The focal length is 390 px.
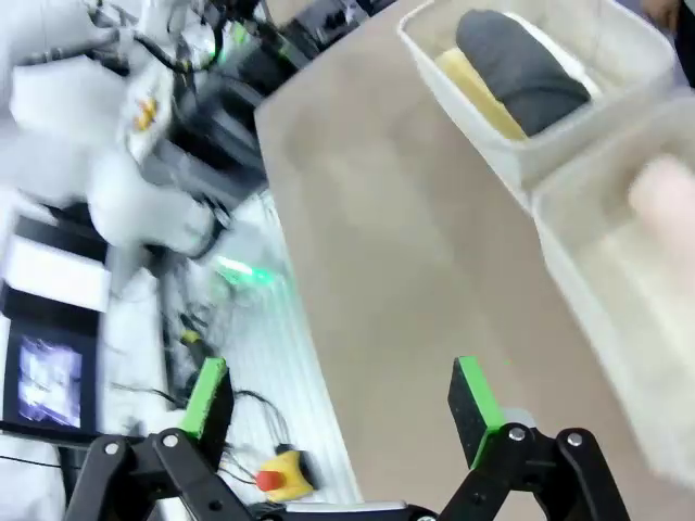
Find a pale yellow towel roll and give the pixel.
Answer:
(475, 89)

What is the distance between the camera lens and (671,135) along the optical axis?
9.94 inches

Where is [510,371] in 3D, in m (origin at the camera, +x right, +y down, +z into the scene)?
(0.168, 0.107, 0.375)

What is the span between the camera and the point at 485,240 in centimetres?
43.7

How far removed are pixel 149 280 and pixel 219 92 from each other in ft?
3.188

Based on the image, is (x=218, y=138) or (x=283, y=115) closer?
(x=283, y=115)

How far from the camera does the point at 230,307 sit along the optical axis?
2.906ft

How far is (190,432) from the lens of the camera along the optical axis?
3.66 inches

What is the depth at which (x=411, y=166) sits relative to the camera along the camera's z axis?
0.532 meters

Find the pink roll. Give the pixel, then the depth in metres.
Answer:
[662,195], 0.264 metres

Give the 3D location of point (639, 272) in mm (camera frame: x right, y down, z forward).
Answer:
(291, 5, 319)

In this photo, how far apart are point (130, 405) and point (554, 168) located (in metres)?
1.189

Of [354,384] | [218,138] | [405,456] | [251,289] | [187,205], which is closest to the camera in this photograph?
[405,456]

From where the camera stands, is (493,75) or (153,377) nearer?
(493,75)

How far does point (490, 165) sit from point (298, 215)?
31.7 centimetres

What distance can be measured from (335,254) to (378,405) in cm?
22.3

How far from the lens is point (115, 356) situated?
3.740 feet

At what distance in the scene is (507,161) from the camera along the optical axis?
1.111 feet

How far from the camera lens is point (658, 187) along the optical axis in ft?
0.872
